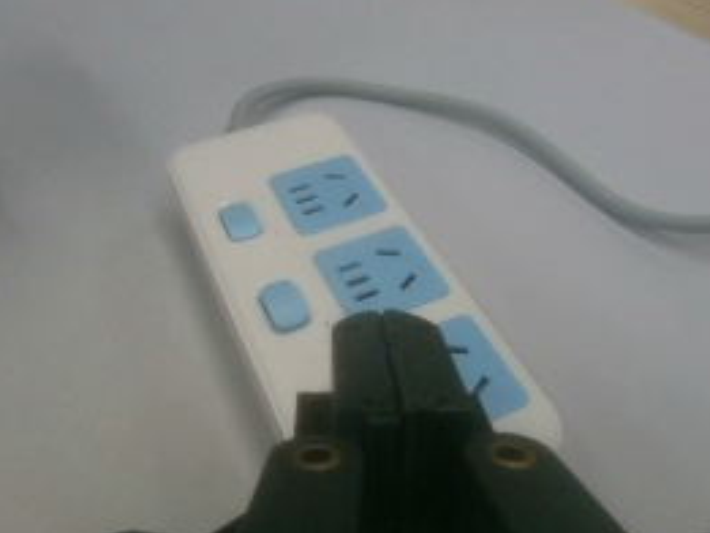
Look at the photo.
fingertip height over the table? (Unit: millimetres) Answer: The drop is 80 mm.
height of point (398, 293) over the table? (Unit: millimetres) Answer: It's 30 mm up.
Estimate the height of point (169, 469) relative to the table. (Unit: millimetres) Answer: Its height is 0 mm.
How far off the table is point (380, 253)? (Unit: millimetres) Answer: It's 29 mm up.
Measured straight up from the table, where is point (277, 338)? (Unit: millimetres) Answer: Its height is 29 mm.
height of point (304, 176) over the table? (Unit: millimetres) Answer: It's 29 mm up.
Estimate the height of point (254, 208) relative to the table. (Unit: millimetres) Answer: Its height is 28 mm.
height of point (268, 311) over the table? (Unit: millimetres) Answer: Its height is 30 mm.
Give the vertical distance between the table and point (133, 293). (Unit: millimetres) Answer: It's 0 mm up.
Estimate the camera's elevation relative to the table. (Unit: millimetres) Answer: The camera is at 175 mm.
